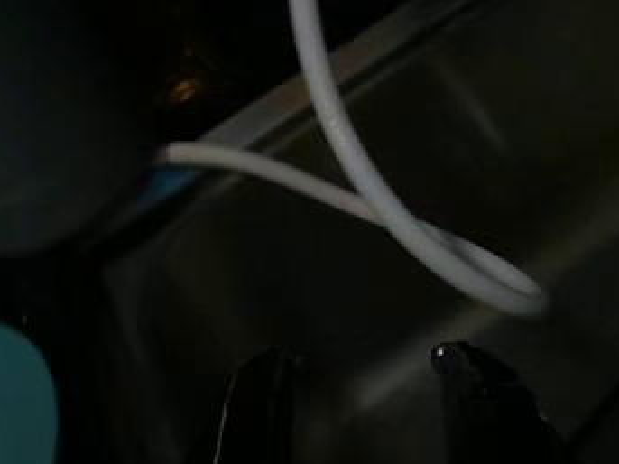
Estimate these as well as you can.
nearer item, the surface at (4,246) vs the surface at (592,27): the surface at (4,246)
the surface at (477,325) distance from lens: 47.7 cm
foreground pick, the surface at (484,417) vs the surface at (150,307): the surface at (484,417)
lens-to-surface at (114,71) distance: 36.0 cm
